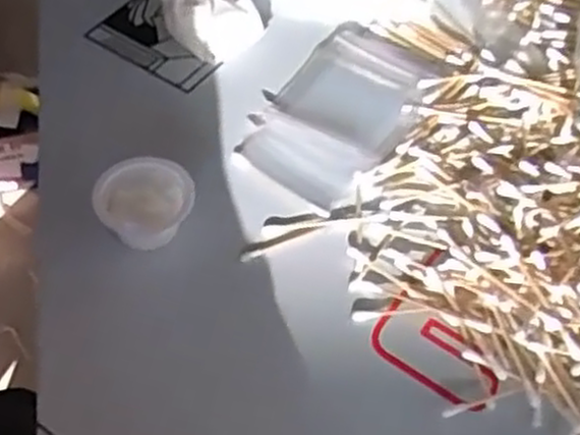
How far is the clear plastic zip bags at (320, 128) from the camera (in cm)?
50.4
